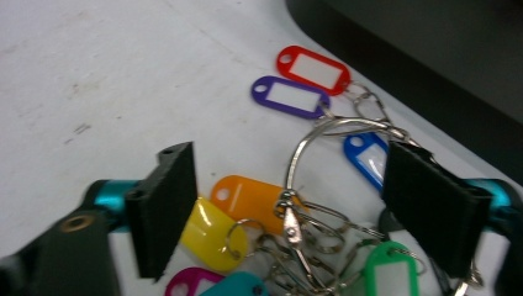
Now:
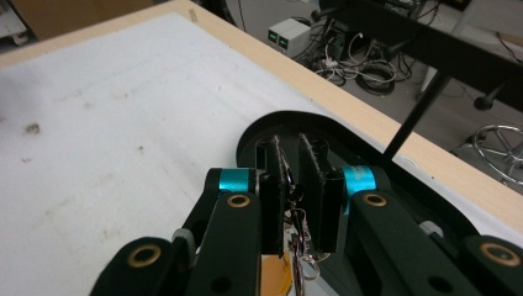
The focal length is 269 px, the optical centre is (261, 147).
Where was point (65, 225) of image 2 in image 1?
[12, 77]
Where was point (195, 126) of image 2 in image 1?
out of view
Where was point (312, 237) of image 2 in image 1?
on the gripper
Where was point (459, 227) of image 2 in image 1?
out of view
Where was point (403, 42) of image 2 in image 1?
moved
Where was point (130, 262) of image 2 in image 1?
on the gripper
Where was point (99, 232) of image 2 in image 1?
[65, 86]
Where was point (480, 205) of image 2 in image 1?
out of view
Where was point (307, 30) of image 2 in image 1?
out of view
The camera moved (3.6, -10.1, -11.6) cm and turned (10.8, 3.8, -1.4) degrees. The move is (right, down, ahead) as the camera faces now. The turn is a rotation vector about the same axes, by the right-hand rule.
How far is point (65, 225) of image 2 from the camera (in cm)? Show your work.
In image 1: (12, 77)
Lens distortion: small
Corrected for the turn = (12, 77) rotated by (-10.8, -3.8, 1.4) degrees = (-13, 120)
Shift in y = 120 - 225 = -105 px
Pixels from centre = 120 - 147 = -27 px
Depth = (focal length * move down - pixels from centre * move ahead) / shift = (269 * (-10.1) - (-27) * (-11.6)) / (-105) = (-2716.9 - 313.2) / (-105) = -3030.1 / (-105) = 28.9 cm
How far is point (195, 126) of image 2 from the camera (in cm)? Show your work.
In image 1: out of view, so can't triangulate
Depth ≈ 38.0 cm
